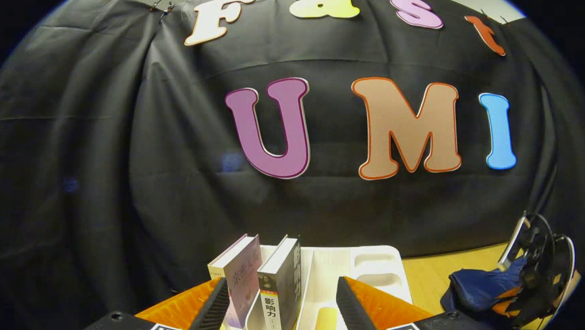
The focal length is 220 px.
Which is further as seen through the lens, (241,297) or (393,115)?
(393,115)

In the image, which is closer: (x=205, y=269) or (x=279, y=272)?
(x=279, y=272)

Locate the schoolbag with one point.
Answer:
(476, 289)

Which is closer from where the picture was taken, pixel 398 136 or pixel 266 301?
pixel 266 301

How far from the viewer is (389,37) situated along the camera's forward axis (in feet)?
1.728

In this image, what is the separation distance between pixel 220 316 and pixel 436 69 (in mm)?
778

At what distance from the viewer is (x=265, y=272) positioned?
10.20 inches

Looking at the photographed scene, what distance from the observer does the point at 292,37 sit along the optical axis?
1.857 feet

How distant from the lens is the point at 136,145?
0.558 meters

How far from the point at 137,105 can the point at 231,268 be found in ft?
2.128

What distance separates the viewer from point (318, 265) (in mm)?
437

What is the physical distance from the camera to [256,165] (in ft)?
2.071

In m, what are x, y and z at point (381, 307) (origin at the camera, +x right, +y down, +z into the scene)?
(0.052, 0.087, 0.088)

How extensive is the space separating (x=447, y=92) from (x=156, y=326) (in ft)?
2.523

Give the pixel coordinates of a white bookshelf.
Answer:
[365,272]

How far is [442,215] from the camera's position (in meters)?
0.553

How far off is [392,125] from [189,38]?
0.754 meters

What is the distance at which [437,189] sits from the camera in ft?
1.810

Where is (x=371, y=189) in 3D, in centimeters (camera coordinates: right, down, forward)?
(22.9, 7.5, 59.1)
